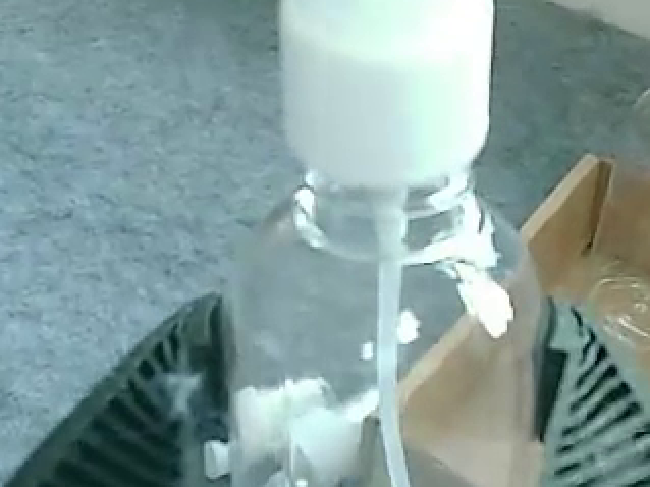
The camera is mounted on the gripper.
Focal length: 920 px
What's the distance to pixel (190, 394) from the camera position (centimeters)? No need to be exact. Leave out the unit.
11

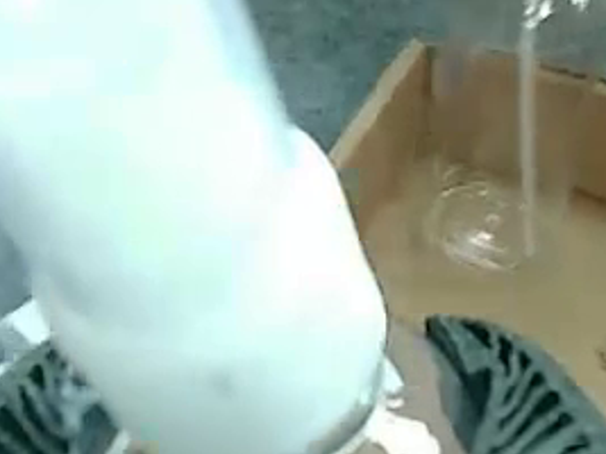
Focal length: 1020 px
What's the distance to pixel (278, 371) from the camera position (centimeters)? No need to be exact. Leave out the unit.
9

